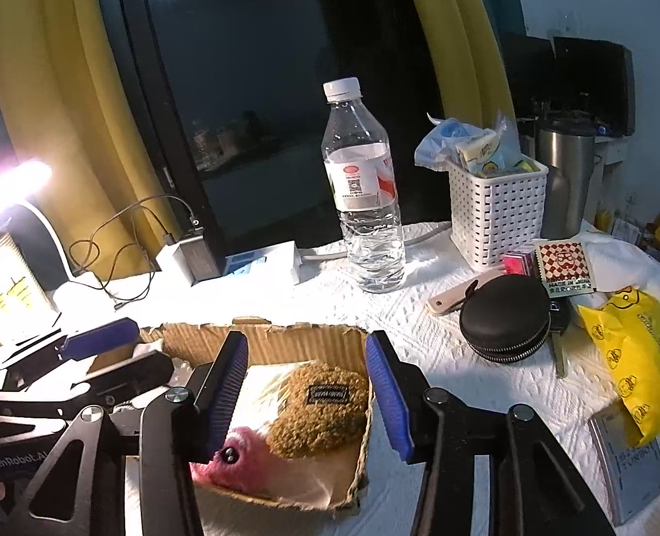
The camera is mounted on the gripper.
Q1. Which is nearer to the camera, would you say: pixel (298, 438) or pixel (400, 83)?
A1. Pixel (298, 438)

Q2. Estimate how far pixel (566, 281) lies from the pink plush @ (232, 467) in the physical scene.
A2. About 0.322 m

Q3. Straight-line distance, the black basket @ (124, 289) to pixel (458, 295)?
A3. Not visible

Q4. How far do you reckon the brown curly plush @ (321, 408) is from pixel (501, 223)?
A4. About 0.258 m

